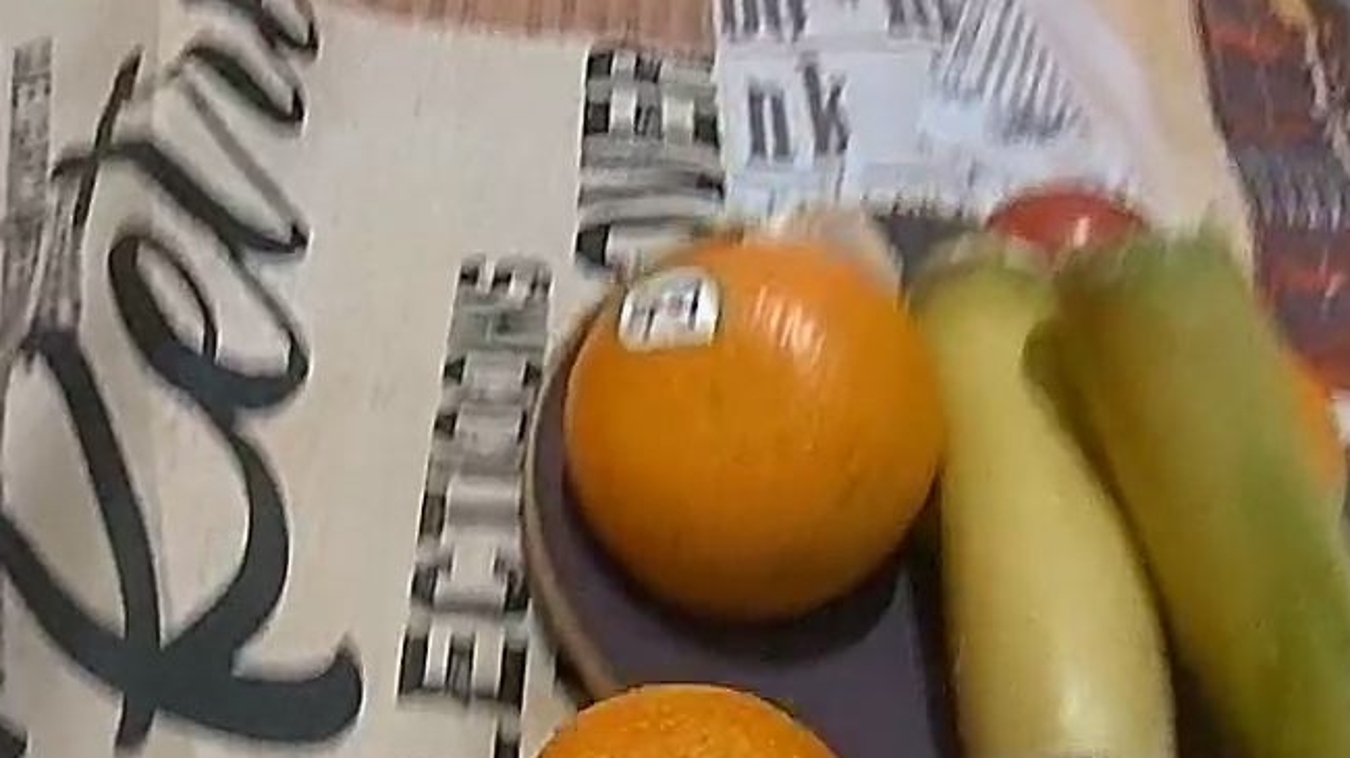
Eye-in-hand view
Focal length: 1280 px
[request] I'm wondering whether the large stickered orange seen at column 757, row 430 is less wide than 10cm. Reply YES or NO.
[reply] YES
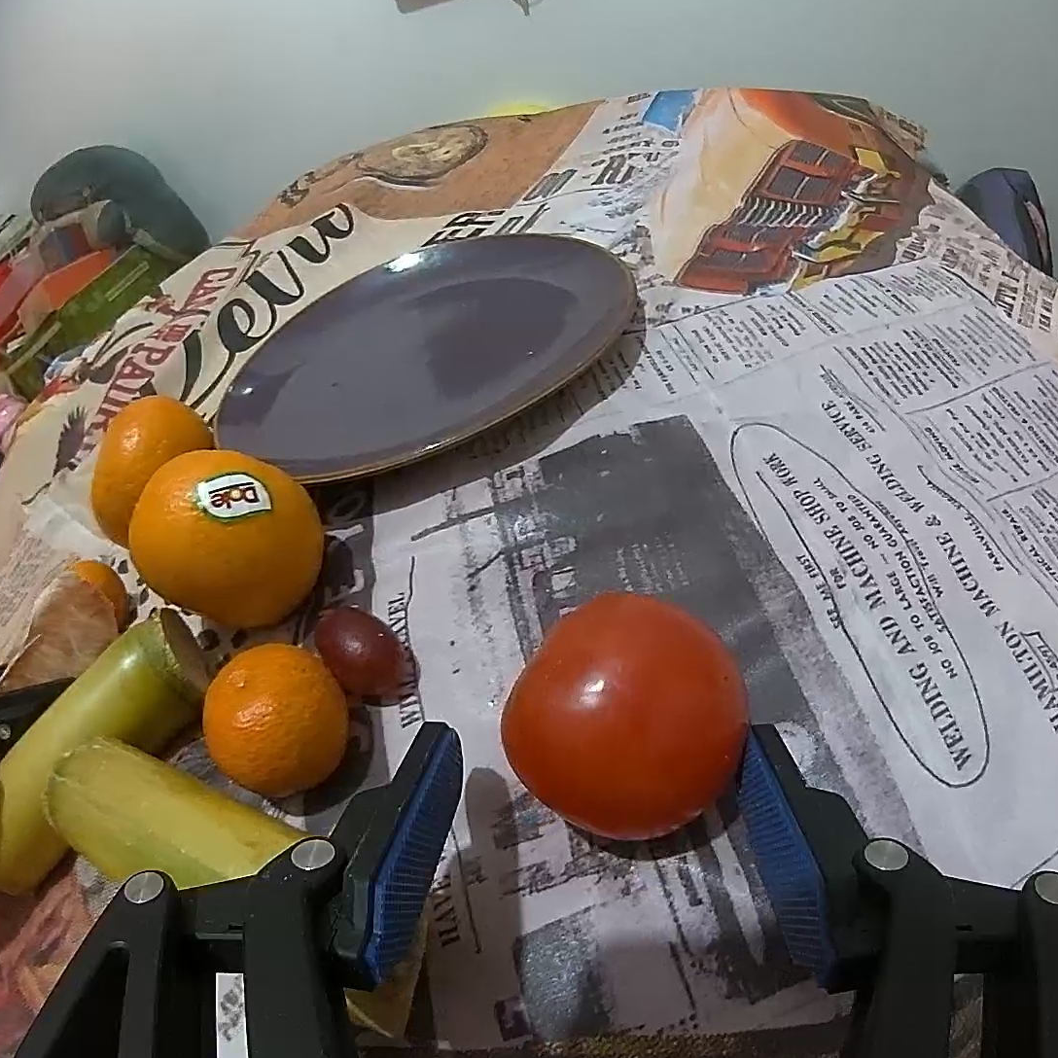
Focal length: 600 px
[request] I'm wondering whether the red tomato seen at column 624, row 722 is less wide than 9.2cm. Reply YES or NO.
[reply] YES
